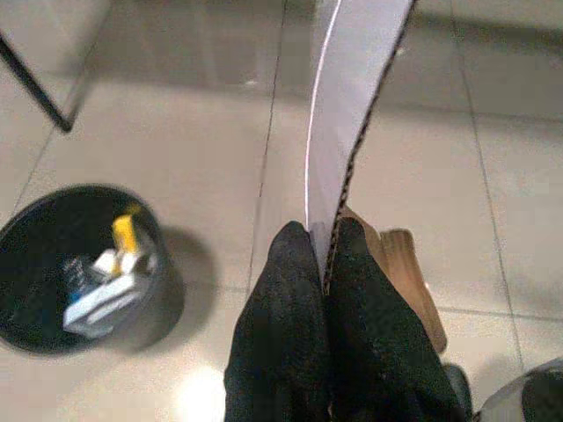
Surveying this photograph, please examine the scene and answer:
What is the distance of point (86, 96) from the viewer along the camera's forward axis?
870 millimetres

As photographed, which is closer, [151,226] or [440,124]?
[151,226]

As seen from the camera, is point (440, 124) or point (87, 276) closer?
point (87, 276)

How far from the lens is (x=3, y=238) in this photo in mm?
488

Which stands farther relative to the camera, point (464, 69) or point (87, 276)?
point (464, 69)

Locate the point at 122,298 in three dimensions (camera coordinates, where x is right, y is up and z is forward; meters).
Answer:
(-0.248, -0.129, 0.546)

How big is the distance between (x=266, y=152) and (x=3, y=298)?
1.832 feet

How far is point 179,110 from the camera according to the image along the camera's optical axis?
0.871 m

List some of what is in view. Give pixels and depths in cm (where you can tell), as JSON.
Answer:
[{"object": "brown cardboard sheet", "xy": [352, 88]}, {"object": "bin", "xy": [61, 264], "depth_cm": 58.2}]

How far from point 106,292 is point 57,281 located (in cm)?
10.8

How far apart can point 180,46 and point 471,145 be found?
2.613ft

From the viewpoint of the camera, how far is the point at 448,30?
1.009 m

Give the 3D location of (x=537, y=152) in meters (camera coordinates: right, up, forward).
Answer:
(0.642, 0.158, 0.882)

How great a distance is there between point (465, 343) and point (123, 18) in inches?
45.45

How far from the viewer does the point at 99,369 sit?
631 mm

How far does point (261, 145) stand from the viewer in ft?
2.768

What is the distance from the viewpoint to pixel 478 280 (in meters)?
0.726

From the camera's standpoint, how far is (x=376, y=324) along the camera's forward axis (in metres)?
0.061
